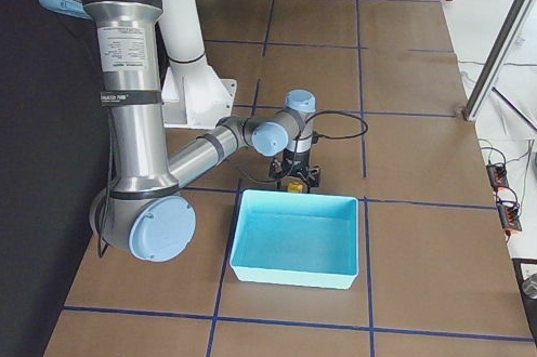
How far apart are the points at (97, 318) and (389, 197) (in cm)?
88.7
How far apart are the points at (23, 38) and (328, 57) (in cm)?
108.9
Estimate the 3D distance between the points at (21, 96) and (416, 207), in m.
1.085
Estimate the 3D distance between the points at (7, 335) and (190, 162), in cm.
63.8
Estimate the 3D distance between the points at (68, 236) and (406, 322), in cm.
101.6
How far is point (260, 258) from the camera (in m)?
1.117
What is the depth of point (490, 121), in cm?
158.7
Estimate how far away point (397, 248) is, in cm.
114.2
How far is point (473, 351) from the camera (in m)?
0.978
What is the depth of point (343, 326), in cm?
101.1
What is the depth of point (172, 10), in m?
1.134
